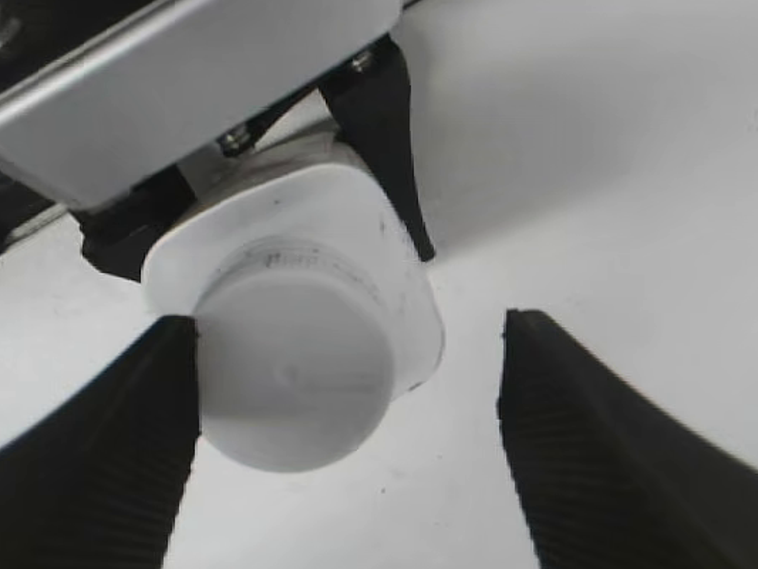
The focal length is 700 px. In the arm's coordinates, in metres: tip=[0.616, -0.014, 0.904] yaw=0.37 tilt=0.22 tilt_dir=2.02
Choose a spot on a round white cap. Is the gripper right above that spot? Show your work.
Round white cap: at (293, 366)
Going straight down, the gripper lands at: (353, 363)
Gap right in the image ≈ -0.010 m
Gap up in the image ≈ 0.001 m
Image right, in the arm's axes = (cos(yaw), sin(yaw)) = (cos(0.37), sin(0.37)) = (0.932, 0.362)
Image up, in the arm's axes = (-sin(yaw), cos(yaw)) = (-0.362, 0.932)
Move = gap right * image right + gap up * image up = -0.010 * (0.932, 0.362) + 0.001 * (-0.362, 0.932) = (-0.010, -0.003) m
Goal = tip + move = (0.616, -0.014) + (-0.010, -0.003) = (0.606, -0.017) m
Distance to move = sqrt((-0.010)^2 + (-0.003)^2) = 0.010 m
Lined up (within 0.02 m)? 0.010 < 0.02, so yes
